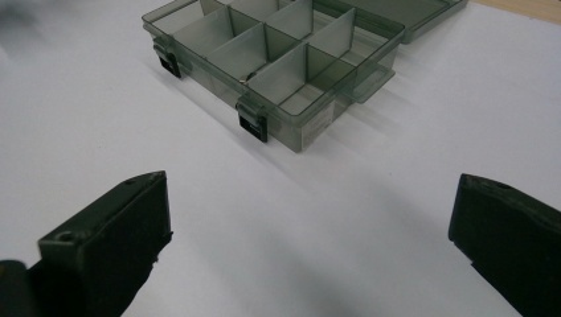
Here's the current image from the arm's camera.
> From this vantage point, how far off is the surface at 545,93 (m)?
Depth: 0.226 meters.
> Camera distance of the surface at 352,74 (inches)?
7.8 inches.
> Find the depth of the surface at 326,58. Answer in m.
It's 0.216 meters away.
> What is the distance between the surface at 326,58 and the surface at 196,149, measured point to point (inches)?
Best guess: 4.8 inches.
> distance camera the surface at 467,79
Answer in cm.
24.2 centimeters, roughly.
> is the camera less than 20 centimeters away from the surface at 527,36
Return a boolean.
false
